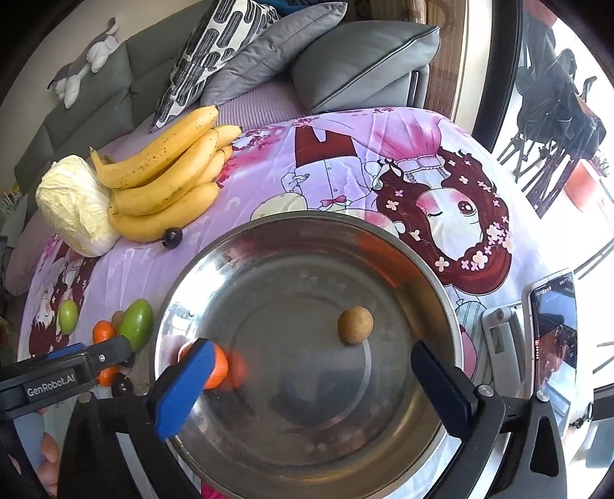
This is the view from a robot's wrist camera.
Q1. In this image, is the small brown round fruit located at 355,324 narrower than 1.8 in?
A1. yes

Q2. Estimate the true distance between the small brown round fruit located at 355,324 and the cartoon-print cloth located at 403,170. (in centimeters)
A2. 19.3

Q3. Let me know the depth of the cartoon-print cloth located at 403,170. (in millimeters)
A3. 242

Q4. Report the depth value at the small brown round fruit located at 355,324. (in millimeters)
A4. 154

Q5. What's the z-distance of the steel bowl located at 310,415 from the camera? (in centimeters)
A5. 14.8

